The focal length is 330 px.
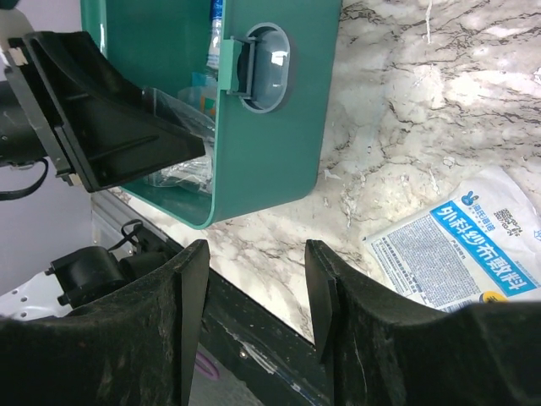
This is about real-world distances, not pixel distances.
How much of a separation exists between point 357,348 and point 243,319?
0.370 metres

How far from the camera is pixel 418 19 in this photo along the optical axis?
229 mm

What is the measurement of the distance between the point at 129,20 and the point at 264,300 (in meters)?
0.309

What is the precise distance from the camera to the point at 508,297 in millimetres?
206

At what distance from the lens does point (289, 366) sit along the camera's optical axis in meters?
0.371

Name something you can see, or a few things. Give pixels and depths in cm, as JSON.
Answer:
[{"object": "open teal plastic medicine kit", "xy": [270, 161], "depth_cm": 23.7}]

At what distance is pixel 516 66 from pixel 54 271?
48.6 centimetres

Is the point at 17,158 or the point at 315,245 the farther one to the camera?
the point at 17,158

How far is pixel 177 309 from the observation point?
0.095 m

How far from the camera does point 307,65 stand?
24.0cm

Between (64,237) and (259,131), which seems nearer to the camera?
(259,131)

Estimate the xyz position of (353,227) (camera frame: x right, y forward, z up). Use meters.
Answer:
(0.071, 0.289, -0.020)

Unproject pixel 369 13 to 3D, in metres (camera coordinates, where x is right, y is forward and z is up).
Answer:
(0.074, 0.251, 0.145)

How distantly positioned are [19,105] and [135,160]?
7.8 centimetres

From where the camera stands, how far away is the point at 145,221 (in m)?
0.547

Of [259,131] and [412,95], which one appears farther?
[412,95]

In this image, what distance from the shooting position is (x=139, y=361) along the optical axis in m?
0.067

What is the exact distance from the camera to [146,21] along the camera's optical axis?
0.296 m
